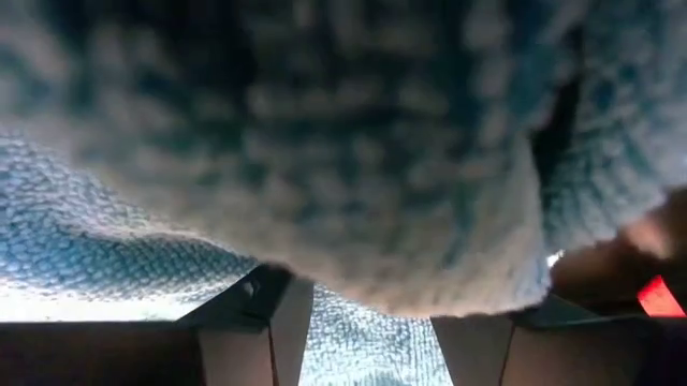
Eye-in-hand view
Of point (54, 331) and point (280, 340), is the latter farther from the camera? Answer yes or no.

yes

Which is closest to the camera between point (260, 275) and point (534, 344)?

point (534, 344)

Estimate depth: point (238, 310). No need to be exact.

about 6 cm

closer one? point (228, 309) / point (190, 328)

point (190, 328)

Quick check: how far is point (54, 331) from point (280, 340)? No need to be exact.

about 4 cm

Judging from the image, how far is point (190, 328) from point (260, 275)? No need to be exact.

about 4 cm

